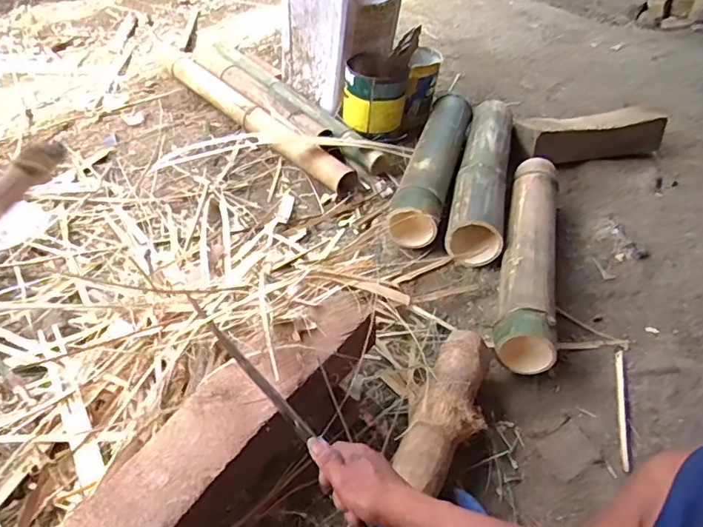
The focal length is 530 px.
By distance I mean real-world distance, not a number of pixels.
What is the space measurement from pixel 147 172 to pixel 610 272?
115.7 centimetres

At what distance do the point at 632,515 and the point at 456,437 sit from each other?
33.3cm

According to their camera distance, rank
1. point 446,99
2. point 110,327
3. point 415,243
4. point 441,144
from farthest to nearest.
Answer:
point 446,99 → point 441,144 → point 415,243 → point 110,327

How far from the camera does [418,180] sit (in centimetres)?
123.5

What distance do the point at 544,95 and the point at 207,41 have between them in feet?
4.225

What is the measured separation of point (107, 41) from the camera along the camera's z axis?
1990mm

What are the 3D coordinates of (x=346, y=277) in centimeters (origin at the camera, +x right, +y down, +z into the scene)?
(-1.1, 2.8, 107.7)

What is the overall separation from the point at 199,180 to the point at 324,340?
0.741 m

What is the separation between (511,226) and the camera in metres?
1.219

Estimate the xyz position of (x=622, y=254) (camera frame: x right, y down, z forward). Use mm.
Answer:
(652, -22, 1302)

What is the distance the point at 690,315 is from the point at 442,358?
0.646 m

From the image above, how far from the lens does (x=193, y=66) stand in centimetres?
168.7

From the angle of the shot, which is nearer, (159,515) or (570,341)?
(159,515)

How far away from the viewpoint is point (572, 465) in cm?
88.9

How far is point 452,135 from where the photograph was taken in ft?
4.834

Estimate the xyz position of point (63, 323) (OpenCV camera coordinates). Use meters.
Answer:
(-0.496, 0.103, 0.903)

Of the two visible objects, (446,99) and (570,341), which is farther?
(446,99)

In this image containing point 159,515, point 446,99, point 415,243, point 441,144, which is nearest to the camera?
point 159,515

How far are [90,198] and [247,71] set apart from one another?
0.710 metres

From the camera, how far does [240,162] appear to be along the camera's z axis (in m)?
1.436

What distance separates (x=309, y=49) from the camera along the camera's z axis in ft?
5.234

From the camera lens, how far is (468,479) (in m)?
0.852

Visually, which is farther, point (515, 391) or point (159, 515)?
point (515, 391)
